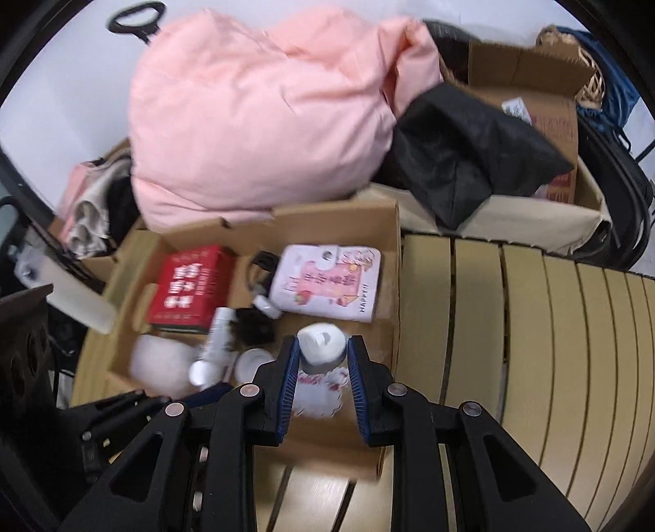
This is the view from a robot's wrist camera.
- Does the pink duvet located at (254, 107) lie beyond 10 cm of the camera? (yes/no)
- Yes
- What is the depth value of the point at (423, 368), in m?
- 0.197 m
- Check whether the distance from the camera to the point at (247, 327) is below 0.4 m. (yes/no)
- Yes
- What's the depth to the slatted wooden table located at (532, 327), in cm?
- 17.7 cm
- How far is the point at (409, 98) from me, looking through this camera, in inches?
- 8.8 in
